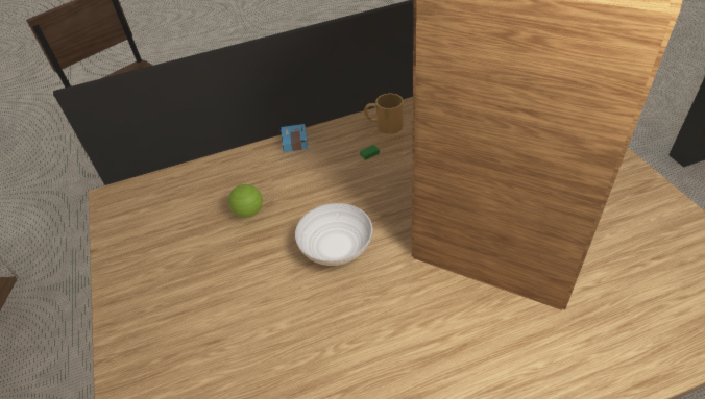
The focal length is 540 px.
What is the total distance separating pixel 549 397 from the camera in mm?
956

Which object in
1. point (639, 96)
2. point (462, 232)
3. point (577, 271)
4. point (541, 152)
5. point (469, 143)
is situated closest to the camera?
point (639, 96)

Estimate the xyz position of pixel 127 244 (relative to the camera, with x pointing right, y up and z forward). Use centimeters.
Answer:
(-55.2, -11.0, 130.0)

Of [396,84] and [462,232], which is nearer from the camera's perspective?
[462,232]

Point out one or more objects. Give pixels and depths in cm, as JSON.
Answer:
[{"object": "mug", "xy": [388, 117], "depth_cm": 148.6}, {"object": "bowl", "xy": [334, 233], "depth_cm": 126.8}, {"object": "box", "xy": [294, 138], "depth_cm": 150.2}]

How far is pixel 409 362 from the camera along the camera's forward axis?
102.4cm

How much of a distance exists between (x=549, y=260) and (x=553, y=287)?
0.07 m

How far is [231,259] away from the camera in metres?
1.24

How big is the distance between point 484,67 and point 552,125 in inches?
5.32

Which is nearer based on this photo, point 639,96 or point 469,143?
point 639,96

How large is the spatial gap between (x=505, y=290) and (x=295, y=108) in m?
0.96

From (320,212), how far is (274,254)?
0.484ft

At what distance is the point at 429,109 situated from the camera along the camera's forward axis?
35.63 inches

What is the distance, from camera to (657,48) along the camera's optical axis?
67.5 centimetres

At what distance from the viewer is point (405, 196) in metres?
1.34

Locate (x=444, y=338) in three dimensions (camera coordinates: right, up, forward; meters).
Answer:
(0.183, -0.275, 1.056)

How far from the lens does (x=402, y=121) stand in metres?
1.52

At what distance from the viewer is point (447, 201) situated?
1029 millimetres
